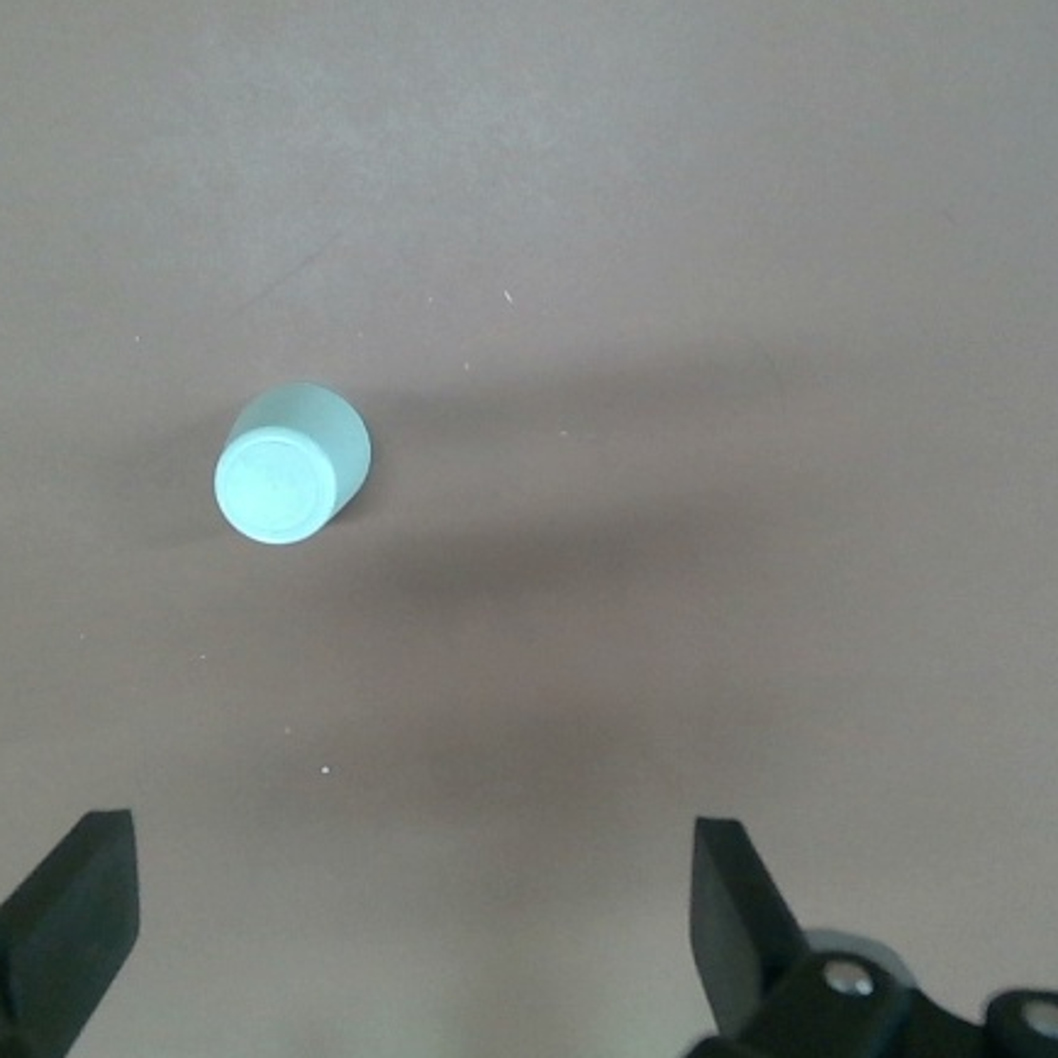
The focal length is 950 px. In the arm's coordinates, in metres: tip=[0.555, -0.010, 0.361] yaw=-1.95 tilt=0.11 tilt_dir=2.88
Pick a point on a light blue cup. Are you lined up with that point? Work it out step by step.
Light blue cup: pixel (293, 466)
Spot straight below the gripper: (450, 456)
Offset right in the picture: about -0.071 m
Offset up in the picture: about 0.013 m
Picture right, in the arm's axes = (cos(yaw), sin(yaw)) = (cos(-1.95), sin(-1.95)) = (-0.370, -0.929)
Picture up, in the arm's axes = (-sin(yaw), cos(yaw)) = (0.929, -0.370)
Move = offset right * picture right + offset up * picture up = -0.071 * (-0.370, -0.929) + 0.013 * (0.929, -0.370) = (0.038, 0.061) m
New position = tip + move = (0.555, -0.010) + (0.038, 0.061) = (0.593, 0.051) m
Distance to move = sqrt(0.038^2 + 0.061^2) = 0.072 m
Lined up (within 0.02 m)? 0.072 >= 0.02, so no
